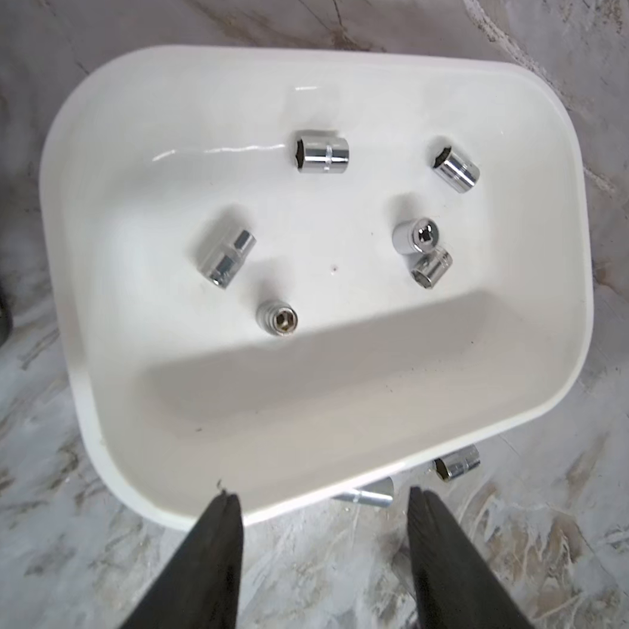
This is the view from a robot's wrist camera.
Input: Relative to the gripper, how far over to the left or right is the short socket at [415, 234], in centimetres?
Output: right: 5.0 centimetres
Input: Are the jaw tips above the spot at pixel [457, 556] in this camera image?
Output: yes
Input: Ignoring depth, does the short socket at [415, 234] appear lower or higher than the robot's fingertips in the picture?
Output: higher
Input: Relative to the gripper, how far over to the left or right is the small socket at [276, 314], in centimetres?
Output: left: 2.4 centimetres
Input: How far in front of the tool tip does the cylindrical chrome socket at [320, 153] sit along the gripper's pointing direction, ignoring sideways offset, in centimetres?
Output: about 15.4 centimetres
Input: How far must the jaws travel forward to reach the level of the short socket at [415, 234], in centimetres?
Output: about 15.3 centimetres
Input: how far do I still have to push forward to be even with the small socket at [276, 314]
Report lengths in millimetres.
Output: about 102 millimetres
